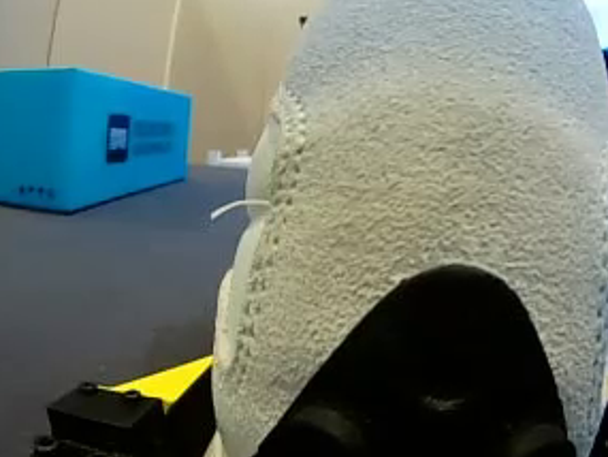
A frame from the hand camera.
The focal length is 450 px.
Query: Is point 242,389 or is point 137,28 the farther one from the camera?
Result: That would be point 137,28.
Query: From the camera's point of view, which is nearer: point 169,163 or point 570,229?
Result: Point 570,229 is nearer the lens.
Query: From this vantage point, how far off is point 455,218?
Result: Point 455,218 sits about 63mm away.
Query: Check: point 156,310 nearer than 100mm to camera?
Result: No
